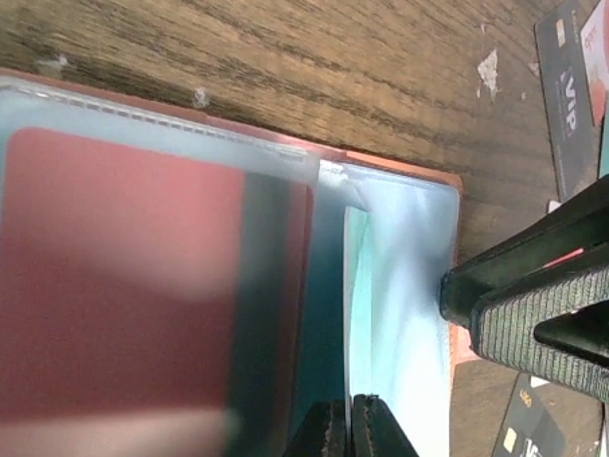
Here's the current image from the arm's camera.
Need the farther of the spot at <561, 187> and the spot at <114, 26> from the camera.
spot at <561, 187>
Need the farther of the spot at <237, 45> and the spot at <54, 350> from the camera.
spot at <237, 45>
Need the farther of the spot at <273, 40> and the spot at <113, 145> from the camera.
spot at <273, 40>
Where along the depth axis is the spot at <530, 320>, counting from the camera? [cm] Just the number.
12.9
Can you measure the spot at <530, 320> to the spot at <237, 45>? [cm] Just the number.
9.5
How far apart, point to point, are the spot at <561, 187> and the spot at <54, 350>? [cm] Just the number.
23.1
